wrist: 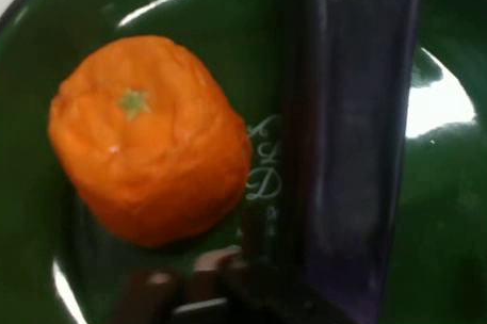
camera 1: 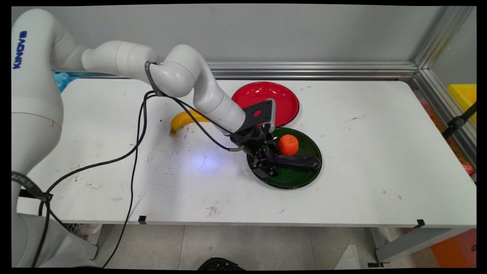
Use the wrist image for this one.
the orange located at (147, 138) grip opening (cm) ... 5
